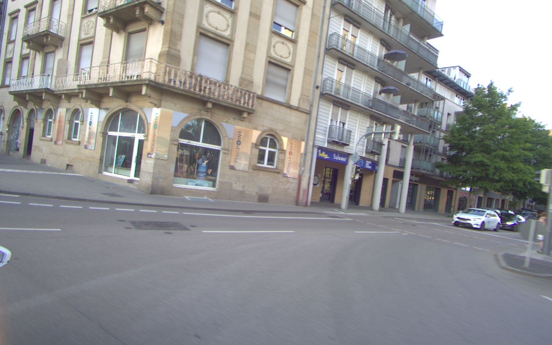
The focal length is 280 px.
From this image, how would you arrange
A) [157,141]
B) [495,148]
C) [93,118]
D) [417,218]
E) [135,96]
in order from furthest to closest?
[495,148] → [417,218] → [93,118] → [135,96] → [157,141]

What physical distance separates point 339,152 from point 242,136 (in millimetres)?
7964

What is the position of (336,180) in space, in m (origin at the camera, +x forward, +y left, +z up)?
(25.26, -5.28, 0.01)

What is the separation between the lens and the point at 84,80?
15.1m

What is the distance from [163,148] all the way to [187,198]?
2.45m

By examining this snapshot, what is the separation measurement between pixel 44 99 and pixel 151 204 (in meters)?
14.9

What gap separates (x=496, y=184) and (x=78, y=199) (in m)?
32.8

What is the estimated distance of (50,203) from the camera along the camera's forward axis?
331 inches

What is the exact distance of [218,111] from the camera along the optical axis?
14.2 metres

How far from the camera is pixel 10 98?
2244cm

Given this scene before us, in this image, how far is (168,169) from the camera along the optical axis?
43.1ft

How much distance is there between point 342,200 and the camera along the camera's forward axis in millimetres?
20711

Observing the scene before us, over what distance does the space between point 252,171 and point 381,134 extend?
26.9 feet

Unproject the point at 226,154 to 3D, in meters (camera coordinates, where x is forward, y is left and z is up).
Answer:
(14.65, 2.64, 1.28)

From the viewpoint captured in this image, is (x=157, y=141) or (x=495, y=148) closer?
(x=157, y=141)

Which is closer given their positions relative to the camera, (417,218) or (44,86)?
(44,86)

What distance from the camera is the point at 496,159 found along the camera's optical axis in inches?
1057

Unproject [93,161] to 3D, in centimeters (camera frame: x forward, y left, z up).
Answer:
(1546, 1003, 98)

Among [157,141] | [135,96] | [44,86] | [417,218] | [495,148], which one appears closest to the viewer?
[157,141]

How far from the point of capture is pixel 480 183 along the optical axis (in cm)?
2809

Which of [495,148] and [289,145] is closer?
[289,145]

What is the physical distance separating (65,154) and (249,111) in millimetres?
11719

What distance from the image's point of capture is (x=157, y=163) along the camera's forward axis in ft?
42.1
